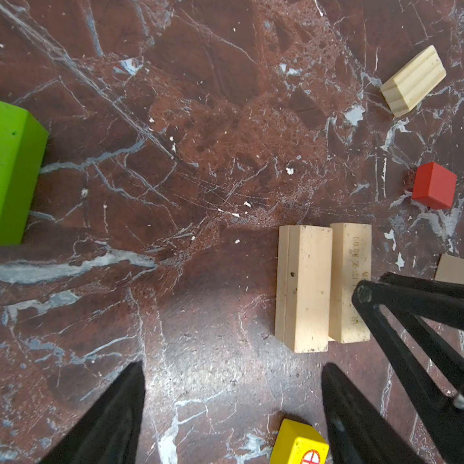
If a text caption were centered exactly between the yellow cube near (300, 447) and the pale grooved block near (411, 84), on which side of the caption would the pale grooved block near (411, 84) be: left or right?
right
Does the pale grooved block near (411, 84) lie within pixel columns 0 to width / 2?
no
After turning the image 90 degrees clockwise, is the yellow cube near (300, 447) below or above the red cube near (434, 186)?
above
With x growing to the right, is centre_x minus the red cube near (434, 186)'s x less than zero?
yes
